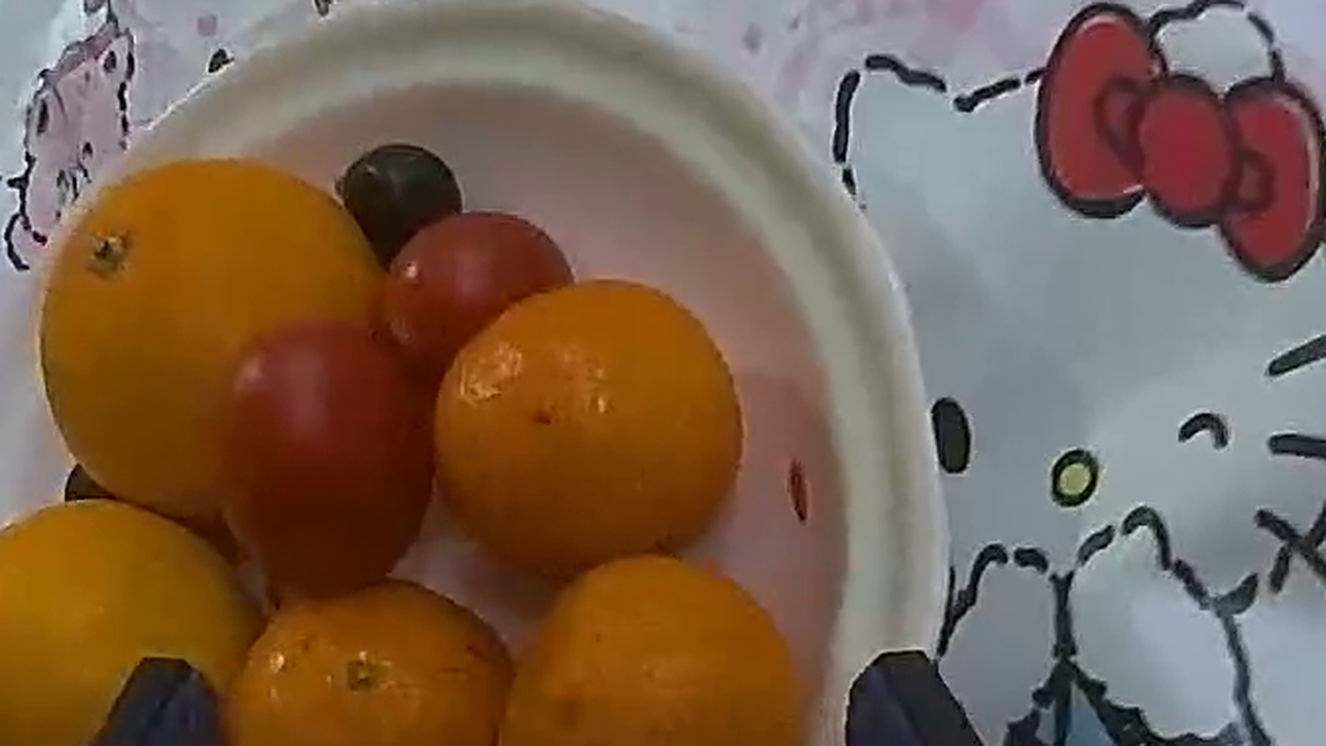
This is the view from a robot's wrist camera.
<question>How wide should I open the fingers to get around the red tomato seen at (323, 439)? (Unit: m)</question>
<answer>0.03 m</answer>
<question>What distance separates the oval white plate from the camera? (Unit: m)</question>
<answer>0.19 m</answer>
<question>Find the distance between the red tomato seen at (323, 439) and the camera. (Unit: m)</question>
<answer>0.16 m</answer>
